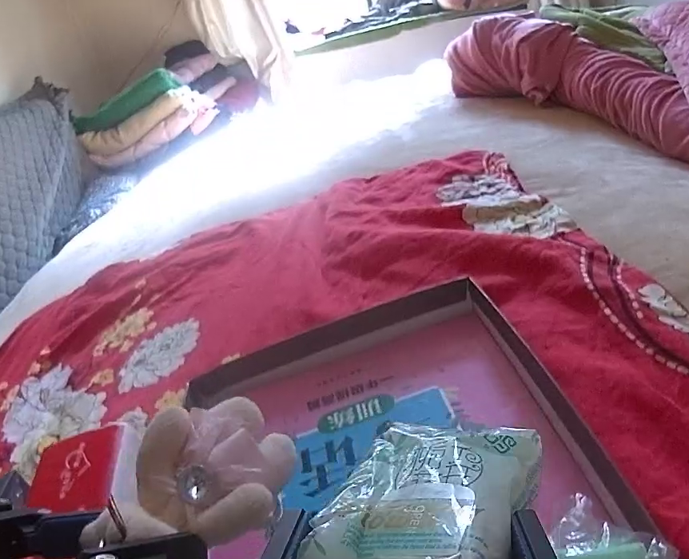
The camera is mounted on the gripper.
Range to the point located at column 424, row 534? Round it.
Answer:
about 9cm
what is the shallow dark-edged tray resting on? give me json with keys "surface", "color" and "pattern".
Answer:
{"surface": "cloth", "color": "red", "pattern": "floral"}
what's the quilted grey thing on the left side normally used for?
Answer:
padding or covering, for comfort
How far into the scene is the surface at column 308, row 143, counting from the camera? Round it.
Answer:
about 112cm
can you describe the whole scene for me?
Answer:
it's a bright room with sunlight coming in over a large bed-like surface. a red floral cloth is spread across it, with a shallow dark-edged tray or box lid, a plastic-wrapped packet and a beige plush item towards the front. folded fabrics are stacked at the back left, and a rolled-up pink cloth lies at the back right.
